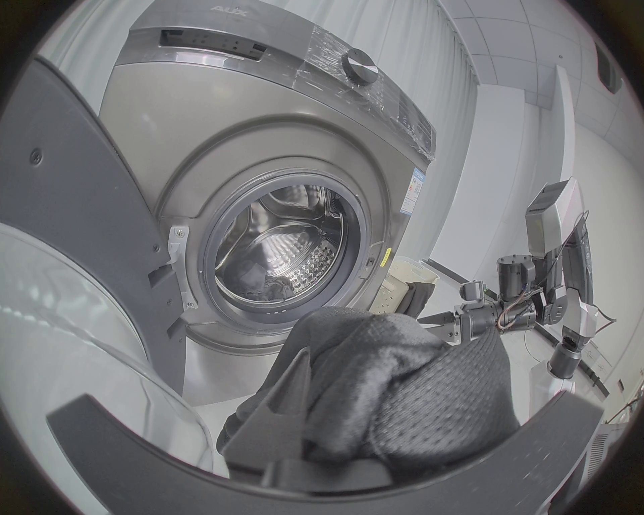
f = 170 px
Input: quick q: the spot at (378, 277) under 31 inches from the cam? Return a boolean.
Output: True
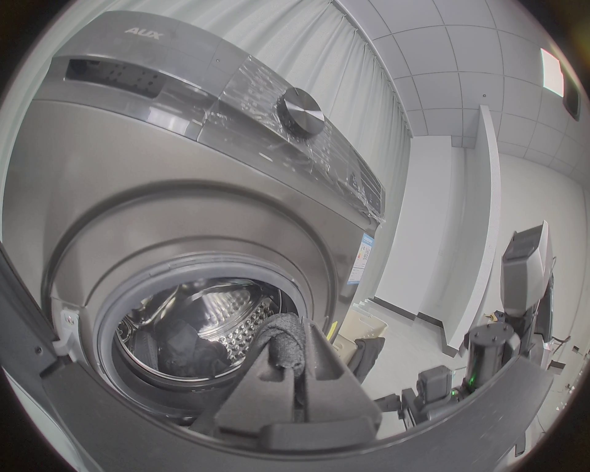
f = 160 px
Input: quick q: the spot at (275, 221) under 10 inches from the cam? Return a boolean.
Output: True
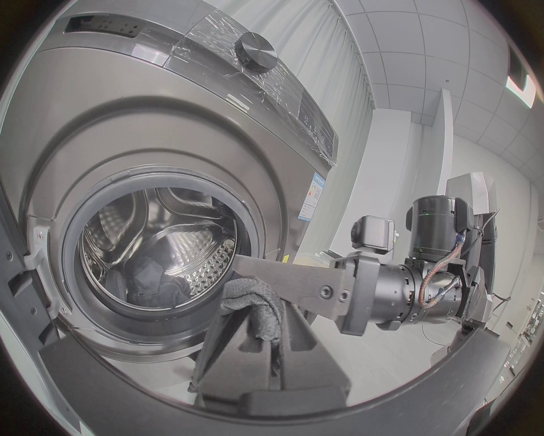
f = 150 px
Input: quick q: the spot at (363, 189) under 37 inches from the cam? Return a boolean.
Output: False
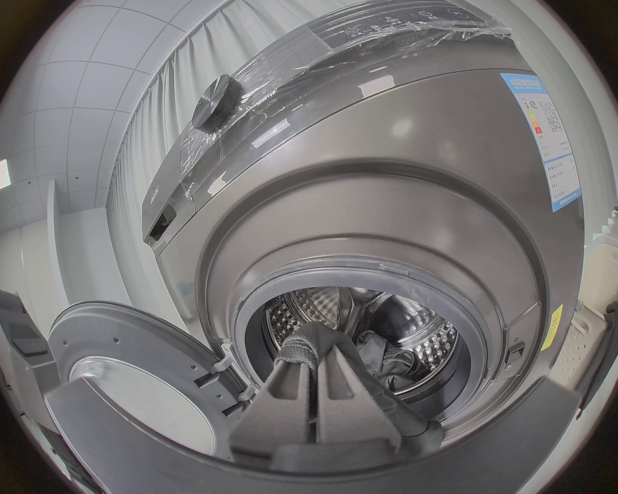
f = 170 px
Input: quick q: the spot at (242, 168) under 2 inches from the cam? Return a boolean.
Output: False
